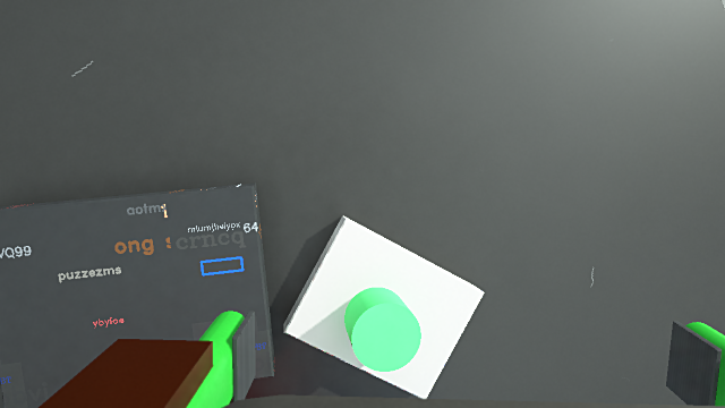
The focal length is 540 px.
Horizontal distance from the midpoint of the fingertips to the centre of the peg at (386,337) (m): 0.017
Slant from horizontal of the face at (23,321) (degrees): 0
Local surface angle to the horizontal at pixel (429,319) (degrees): 0
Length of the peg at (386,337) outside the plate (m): 0.023
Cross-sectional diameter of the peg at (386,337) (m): 0.025
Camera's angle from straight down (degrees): 10
